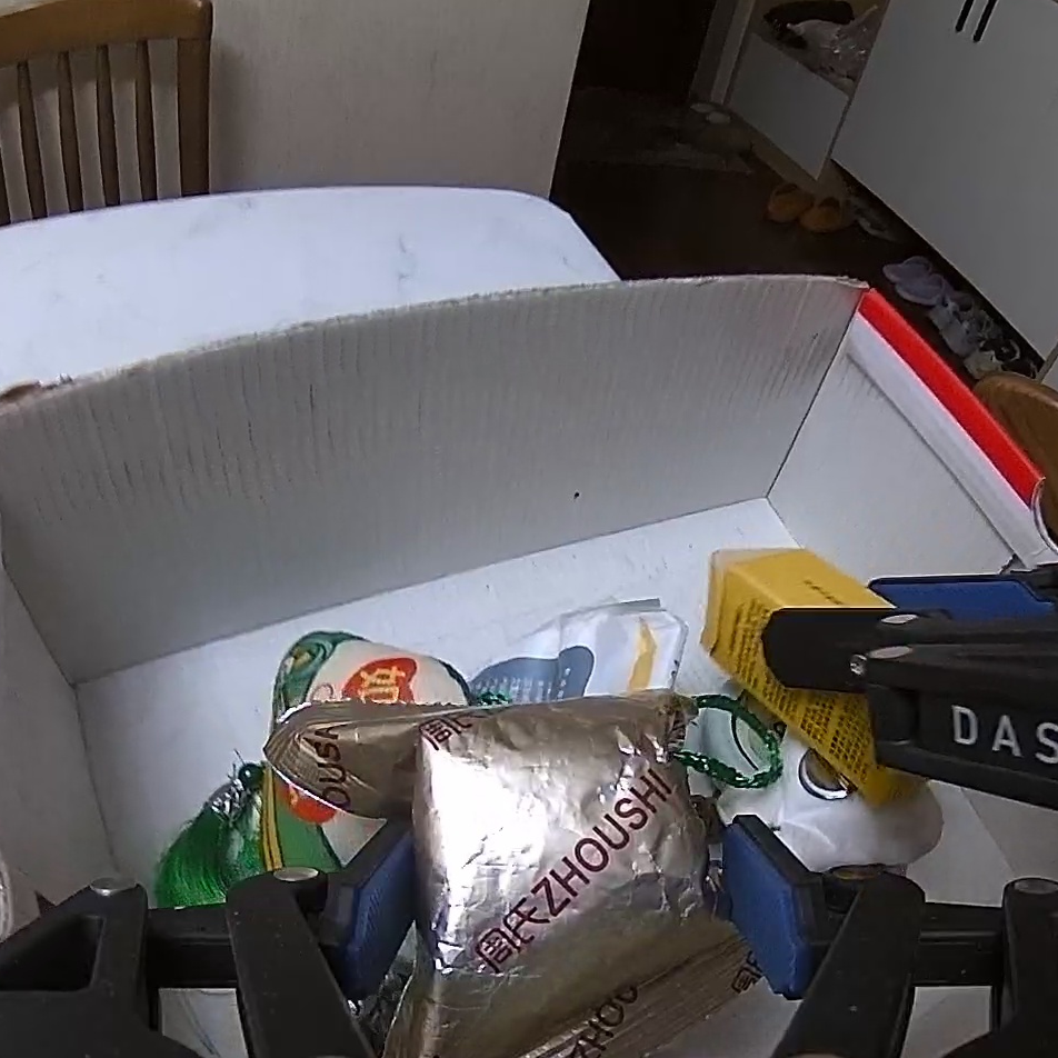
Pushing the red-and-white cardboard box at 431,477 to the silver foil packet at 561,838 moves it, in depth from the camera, closer
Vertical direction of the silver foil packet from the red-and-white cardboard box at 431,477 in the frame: down
